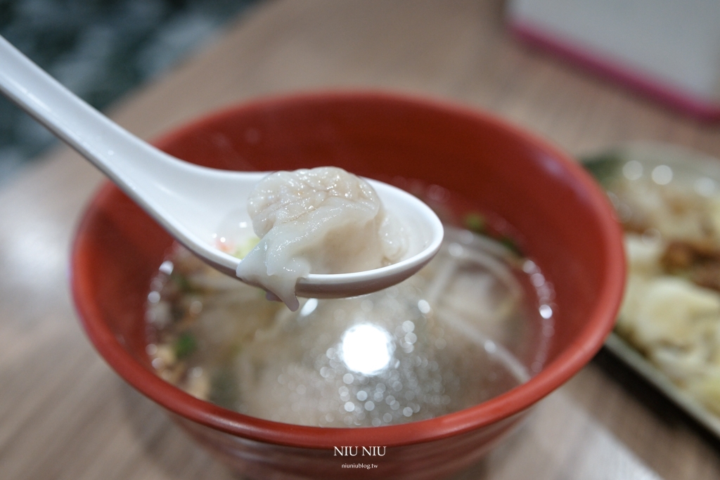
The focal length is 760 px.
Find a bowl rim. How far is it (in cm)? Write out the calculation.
Position in the image: (394, 431)
Edges: (88, 336), (624, 284)
Apparent span = sqrt((624 - 88)^2 + (336 - 284)^2) = 539 px
True span ≈ 14.5 cm
Depth = focal length * true span / apparent span = 760 * 14.5 / 539 = 20.4 cm
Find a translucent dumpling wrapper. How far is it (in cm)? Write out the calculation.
Position in the image: (316, 229)
Edges: (240, 263), (396, 220)
Apparent span = sqrt((396 - 240)^2 + (263 - 220)^2) = 162 px
True span ≈ 4.5 cm
Depth = focal length * true span / apparent span = 760 * 4.5 / 162 = 21.1 cm
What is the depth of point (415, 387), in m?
0.26
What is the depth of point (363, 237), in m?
0.21
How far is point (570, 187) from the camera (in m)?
0.26
